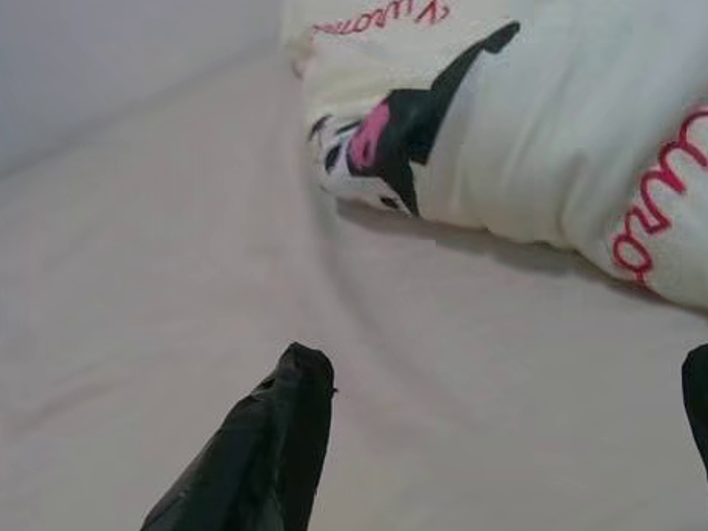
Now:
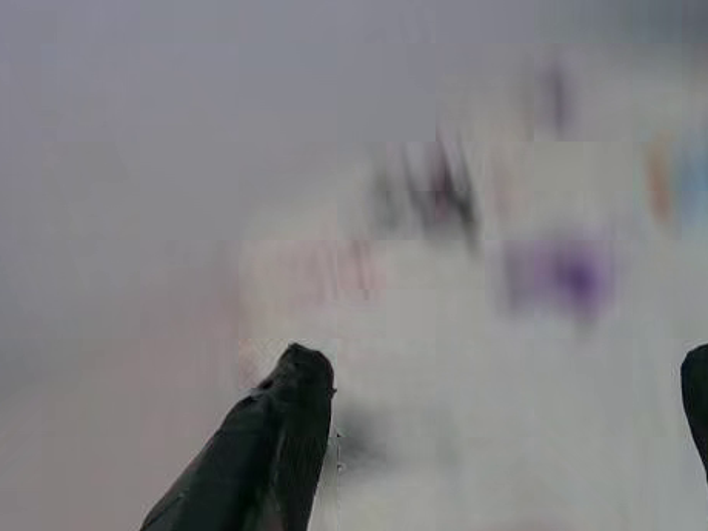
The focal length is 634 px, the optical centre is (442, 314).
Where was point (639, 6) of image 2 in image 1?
out of view
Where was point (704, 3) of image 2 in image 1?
out of view
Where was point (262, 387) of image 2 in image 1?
on the gripper
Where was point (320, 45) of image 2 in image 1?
out of view
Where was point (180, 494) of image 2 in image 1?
on the gripper
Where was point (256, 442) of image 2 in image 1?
on the gripper
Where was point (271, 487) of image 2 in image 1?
on the gripper
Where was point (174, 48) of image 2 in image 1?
out of view
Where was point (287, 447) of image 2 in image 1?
on the gripper
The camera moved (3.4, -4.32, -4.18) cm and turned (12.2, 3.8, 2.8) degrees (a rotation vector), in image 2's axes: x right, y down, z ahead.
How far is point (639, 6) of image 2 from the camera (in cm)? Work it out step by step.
Same point in image 1: out of view, so can't triangulate
Depth by eye ≈ 77.7 cm
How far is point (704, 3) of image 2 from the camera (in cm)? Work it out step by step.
Same point in image 1: out of view, so can't triangulate
Depth by eye ≈ 75.3 cm
